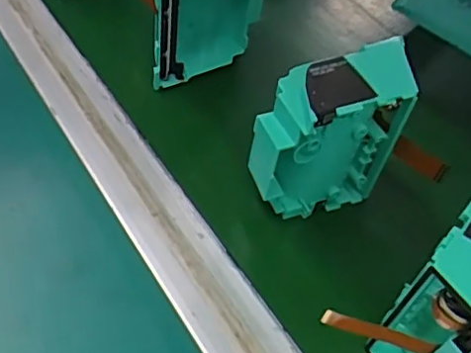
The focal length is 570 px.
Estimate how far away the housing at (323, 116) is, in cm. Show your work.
Opposite edges: (249, 151), (416, 100)
Physical span ≈ 8.6 cm
Span in the image = √((416 − 249)² + (151 − 100)²) = 175 px
Distance = focal length × physical span / span in the image = 570 × 8.6 / 175 = 28.0 cm
